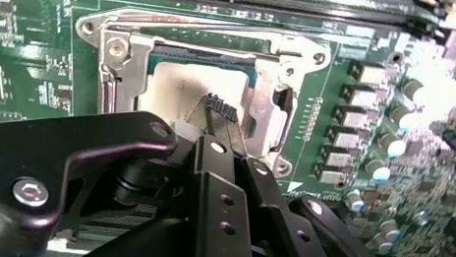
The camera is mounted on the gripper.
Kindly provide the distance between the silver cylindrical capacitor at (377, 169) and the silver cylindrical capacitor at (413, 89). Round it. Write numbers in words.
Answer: Four centimetres
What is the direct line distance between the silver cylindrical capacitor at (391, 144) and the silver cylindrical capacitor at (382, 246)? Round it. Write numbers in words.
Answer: Seven centimetres
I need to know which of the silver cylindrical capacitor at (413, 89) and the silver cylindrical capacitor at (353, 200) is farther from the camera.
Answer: The silver cylindrical capacitor at (353, 200)
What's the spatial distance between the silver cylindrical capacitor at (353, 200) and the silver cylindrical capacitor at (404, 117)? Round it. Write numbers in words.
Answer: Five centimetres
